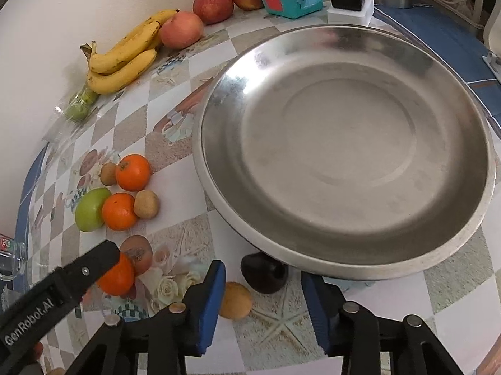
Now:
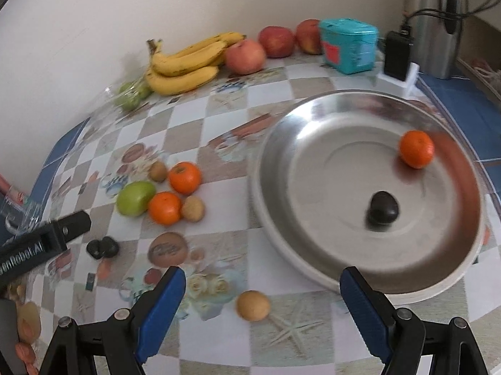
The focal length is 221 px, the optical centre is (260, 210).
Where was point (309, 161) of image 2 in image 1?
[263, 115]
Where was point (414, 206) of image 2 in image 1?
[403, 142]
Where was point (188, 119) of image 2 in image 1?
[133, 110]
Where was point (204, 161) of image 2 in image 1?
[152, 148]
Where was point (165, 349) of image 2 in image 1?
hidden
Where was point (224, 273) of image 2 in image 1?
[192, 270]
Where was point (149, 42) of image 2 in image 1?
[83, 47]
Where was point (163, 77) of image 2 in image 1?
[104, 76]
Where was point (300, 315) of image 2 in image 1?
[288, 304]
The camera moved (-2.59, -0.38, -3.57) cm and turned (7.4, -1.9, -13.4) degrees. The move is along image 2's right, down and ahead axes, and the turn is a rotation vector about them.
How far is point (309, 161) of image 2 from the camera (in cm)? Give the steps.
Same point in image 1: (263, 115)
Lens distortion: too large to triangulate
Depth by eye ≈ 22.3 cm
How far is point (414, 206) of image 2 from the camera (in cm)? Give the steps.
Same point in image 1: (403, 142)
Lens distortion: too large to triangulate
Depth by eye ≈ 17.5 cm
